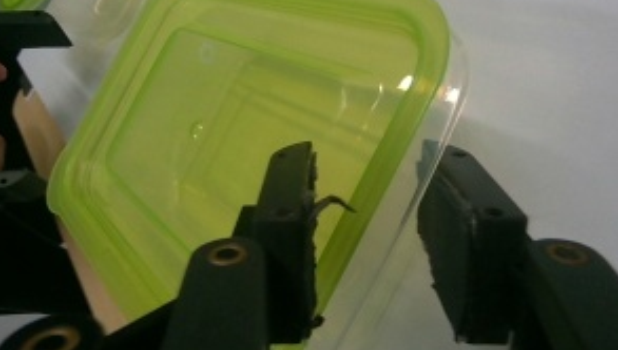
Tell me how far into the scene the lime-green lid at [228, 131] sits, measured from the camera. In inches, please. Approx. 8.4 inches
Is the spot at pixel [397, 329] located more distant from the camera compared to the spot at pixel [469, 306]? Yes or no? Yes
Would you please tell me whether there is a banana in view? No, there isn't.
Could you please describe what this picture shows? A black two-fingered gripper is positioned at the edge of a clear plastic container with a translucent lime-green lid, on a white surface.
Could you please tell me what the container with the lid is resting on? The container is resting on a white surface.
